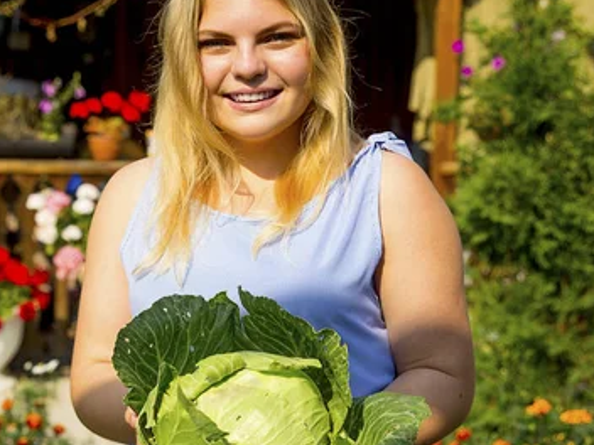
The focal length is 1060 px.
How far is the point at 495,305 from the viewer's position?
5.24 m

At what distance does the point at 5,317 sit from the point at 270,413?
4.77 meters

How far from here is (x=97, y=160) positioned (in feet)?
22.5

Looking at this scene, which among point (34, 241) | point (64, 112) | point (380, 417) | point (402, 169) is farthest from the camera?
point (64, 112)

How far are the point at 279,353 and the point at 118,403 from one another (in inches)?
11.8

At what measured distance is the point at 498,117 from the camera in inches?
215

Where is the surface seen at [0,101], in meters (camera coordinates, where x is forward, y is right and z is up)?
(6.83, -1.94, 0.79)

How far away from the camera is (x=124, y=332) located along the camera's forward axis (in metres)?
1.51

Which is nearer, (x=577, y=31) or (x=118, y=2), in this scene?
(x=577, y=31)

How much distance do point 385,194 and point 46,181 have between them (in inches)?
206

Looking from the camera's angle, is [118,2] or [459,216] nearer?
[459,216]

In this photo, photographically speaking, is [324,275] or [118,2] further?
[118,2]

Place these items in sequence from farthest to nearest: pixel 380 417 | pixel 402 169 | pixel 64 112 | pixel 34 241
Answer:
pixel 64 112, pixel 34 241, pixel 402 169, pixel 380 417

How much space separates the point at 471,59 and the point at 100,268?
224 inches

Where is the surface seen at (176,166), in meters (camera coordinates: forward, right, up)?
(1.78, -0.20, 0.10)

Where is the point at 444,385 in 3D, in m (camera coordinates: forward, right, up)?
(1.67, 0.23, -0.25)

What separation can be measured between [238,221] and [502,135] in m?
4.07

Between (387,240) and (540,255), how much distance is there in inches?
142

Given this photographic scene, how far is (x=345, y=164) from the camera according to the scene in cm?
175

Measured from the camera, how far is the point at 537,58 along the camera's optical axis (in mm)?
5288

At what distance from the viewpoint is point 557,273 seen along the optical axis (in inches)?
207

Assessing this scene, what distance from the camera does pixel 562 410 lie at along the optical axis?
4.19 m

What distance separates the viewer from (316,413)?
1492 millimetres
